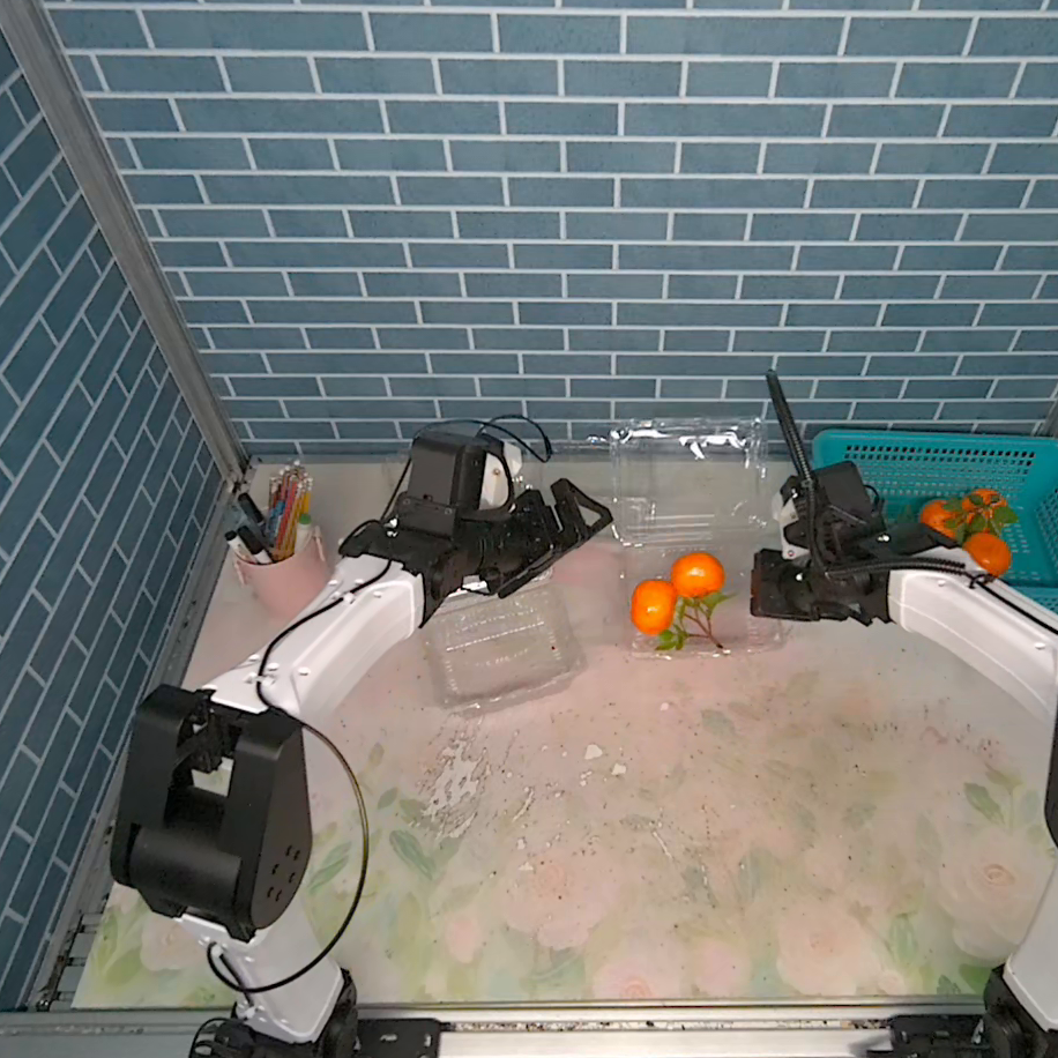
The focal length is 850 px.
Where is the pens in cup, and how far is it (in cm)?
(268, 534), 100.1 cm
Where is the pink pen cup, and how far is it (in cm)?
(274, 585), 100.9 cm
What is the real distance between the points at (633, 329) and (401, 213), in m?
0.315
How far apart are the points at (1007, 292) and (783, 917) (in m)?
0.787
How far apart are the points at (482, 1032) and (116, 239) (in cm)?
93.2
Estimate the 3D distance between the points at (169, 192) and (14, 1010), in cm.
85.4
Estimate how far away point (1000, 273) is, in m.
1.043
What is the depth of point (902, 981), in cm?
80.2
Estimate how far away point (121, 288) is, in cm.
100.6
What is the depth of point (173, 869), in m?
0.473
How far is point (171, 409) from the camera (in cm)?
111.7
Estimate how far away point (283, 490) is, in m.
0.978
